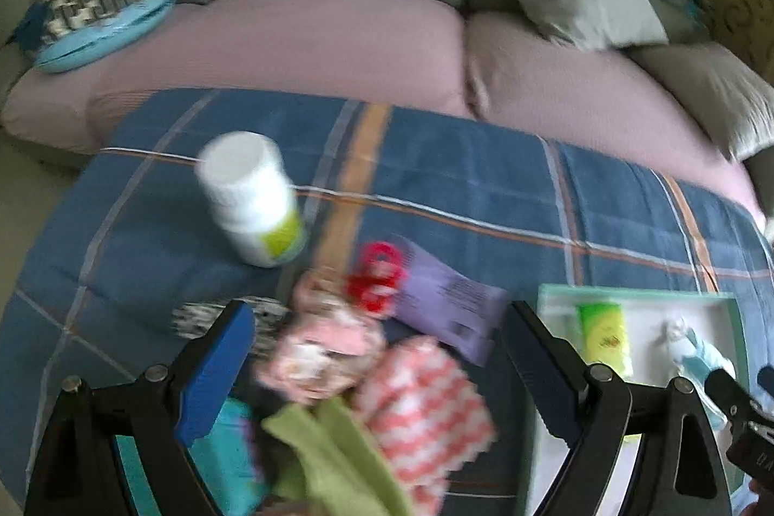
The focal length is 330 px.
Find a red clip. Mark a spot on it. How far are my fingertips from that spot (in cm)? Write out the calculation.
Where the fingertips would meet: at (374, 300), depth ≈ 13.1 cm
Red clip: at (372, 287), depth ≈ 19.8 cm
Ahead = object depth − fingertip depth = 19.8 − 13.1 = 6.7 cm
Right of the fingertips ≈ -0.1 cm
Down from the fingertips ≈ 0.9 cm
Straight-line distance = √(ahead² + right² + down²) = √(6.7² + (-0.1)² + 0.9²) = 6.8 cm
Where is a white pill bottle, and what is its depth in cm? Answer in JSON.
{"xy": [246, 184], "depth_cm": 18.2}
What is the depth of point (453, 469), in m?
0.156
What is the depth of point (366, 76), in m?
0.438
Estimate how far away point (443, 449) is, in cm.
16.5
